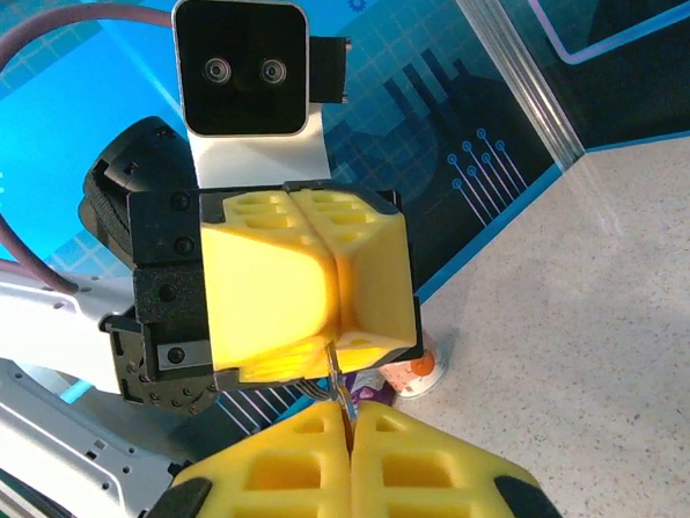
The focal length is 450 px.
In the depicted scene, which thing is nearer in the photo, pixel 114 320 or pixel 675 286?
pixel 114 320

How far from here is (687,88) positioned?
0.61 metres

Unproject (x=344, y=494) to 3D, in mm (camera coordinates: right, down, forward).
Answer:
(0, 32, 60)

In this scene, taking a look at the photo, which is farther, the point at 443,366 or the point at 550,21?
the point at 550,21

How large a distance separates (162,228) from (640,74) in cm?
73.8

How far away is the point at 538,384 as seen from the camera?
16.58 inches

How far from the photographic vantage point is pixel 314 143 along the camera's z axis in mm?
172

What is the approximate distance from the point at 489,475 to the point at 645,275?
472mm

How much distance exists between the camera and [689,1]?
53.9cm

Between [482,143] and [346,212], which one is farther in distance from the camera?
[482,143]

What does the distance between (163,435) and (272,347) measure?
70.5 cm

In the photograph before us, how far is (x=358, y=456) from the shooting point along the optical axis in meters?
0.07

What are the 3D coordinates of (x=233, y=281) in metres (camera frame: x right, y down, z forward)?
(-0.024, 0.005, 0.098)

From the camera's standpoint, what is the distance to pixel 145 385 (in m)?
0.26

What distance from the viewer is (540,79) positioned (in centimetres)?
78.7

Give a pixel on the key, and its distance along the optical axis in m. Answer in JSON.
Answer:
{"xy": [339, 384], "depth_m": 0.093}

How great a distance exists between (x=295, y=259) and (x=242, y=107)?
8.5 centimetres

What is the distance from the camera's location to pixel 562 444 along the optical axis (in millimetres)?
355
